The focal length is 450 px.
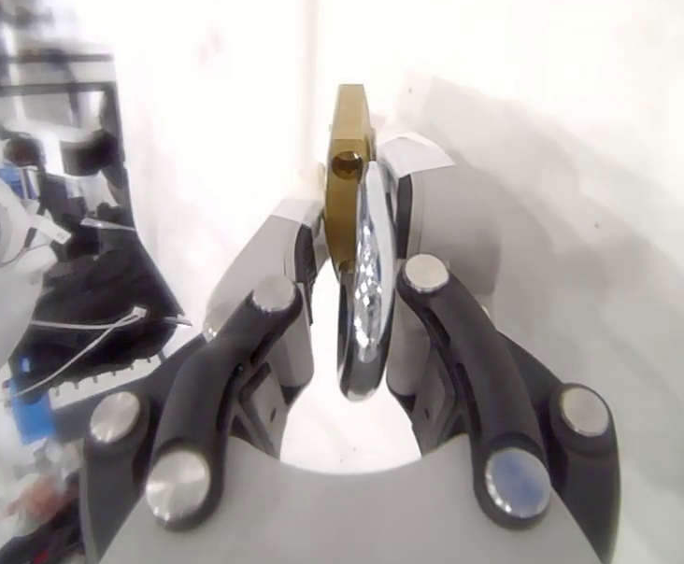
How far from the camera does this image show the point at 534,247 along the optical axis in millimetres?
111

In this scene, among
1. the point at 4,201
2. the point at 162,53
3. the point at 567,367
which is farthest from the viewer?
the point at 4,201

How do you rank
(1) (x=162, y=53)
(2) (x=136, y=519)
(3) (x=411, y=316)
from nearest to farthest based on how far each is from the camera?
(2) (x=136, y=519), (3) (x=411, y=316), (1) (x=162, y=53)

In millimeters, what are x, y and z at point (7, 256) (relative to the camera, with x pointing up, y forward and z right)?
(19, 352, -259)

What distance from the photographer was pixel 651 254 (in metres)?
0.09

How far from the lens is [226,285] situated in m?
0.09

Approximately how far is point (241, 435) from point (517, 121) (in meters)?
0.09

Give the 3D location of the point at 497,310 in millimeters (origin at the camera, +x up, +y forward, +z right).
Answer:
(-8, 128, 43)

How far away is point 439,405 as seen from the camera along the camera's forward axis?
0.279 feet

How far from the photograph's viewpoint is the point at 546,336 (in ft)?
0.39

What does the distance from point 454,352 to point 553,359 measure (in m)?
0.05

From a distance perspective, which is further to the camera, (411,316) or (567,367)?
(567,367)

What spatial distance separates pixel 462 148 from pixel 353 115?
32 mm

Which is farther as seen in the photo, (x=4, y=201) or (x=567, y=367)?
(x=4, y=201)

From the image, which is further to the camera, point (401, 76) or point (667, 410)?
point (401, 76)

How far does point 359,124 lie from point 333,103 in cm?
5.8

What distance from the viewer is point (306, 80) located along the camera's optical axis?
0.17 meters

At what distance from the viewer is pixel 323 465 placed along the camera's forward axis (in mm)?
262

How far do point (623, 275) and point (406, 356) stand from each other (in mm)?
50

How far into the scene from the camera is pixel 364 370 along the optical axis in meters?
0.10

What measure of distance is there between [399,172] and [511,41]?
0.138 feet

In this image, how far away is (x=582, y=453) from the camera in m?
0.07

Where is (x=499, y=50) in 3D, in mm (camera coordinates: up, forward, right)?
(55, 98, 38)
